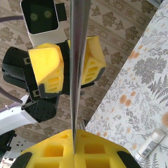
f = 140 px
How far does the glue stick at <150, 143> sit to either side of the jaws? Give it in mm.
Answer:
Right by 196 millimeters.
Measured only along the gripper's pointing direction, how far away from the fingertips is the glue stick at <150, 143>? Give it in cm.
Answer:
17.4 centimeters.
